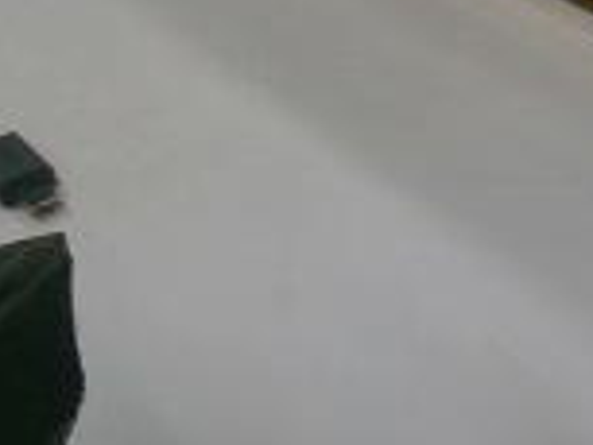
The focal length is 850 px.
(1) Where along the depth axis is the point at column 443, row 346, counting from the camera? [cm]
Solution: 18 centimeters.
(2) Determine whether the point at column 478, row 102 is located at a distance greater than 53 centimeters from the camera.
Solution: No.
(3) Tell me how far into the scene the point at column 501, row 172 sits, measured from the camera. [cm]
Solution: 23 centimeters.
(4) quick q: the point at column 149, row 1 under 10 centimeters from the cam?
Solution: No.
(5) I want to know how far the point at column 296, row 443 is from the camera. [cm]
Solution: 16 centimeters.
